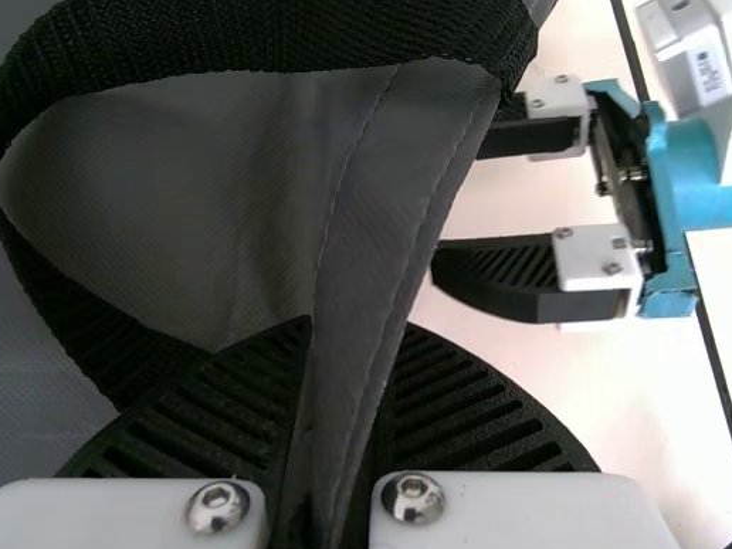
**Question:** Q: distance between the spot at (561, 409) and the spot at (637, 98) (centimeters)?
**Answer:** Somewhere around 30.8 centimeters.

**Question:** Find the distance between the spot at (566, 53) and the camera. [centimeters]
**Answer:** The depth is 47.7 centimeters.

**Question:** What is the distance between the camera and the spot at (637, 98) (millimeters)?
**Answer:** 516 millimeters or so.

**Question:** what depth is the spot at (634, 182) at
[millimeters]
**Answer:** Roughly 240 millimeters.

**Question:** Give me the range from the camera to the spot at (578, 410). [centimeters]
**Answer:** Its depth is about 42.2 centimeters.

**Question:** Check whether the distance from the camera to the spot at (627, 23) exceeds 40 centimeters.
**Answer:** yes

